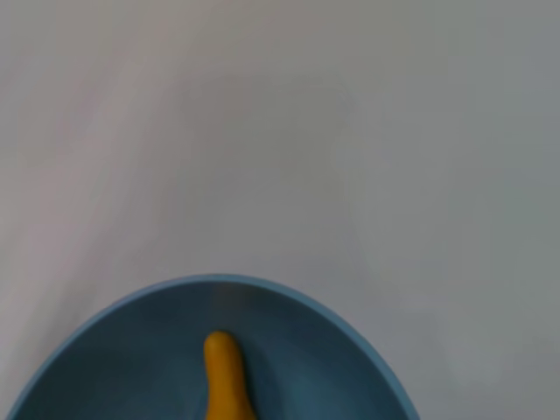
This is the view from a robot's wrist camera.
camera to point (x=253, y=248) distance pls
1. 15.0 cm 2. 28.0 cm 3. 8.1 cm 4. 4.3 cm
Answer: 2. 28.0 cm
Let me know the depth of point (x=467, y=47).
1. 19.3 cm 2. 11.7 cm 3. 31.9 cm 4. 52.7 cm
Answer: 3. 31.9 cm
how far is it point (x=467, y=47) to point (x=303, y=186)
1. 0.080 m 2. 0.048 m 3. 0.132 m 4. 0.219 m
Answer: 3. 0.132 m
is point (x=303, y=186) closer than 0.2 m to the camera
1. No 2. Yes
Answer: 1. No
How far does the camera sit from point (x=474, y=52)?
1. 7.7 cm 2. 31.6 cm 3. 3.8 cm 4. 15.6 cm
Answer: 2. 31.6 cm
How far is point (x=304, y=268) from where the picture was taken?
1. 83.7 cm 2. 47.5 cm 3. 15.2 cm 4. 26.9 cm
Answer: 4. 26.9 cm
